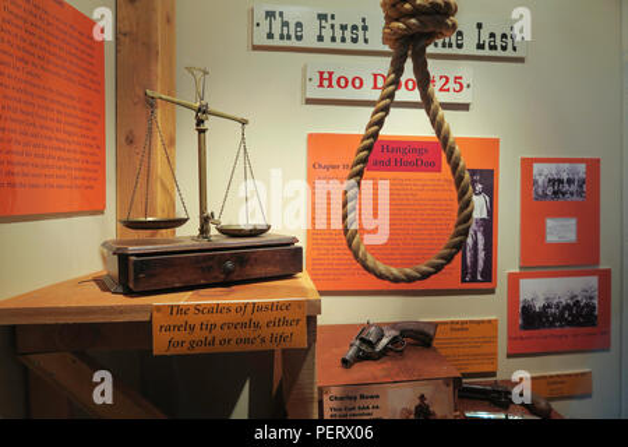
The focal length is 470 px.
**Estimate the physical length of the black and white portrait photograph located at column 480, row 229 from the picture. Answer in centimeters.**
~32.3cm

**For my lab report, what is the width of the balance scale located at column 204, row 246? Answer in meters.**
~0.423m

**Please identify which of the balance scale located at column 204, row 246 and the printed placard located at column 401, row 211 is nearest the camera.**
the balance scale

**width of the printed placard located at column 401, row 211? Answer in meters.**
~0.520m

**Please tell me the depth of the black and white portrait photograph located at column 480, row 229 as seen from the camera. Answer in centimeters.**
~134.0cm

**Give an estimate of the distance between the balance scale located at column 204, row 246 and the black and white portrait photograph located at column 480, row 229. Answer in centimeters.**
~82.0cm

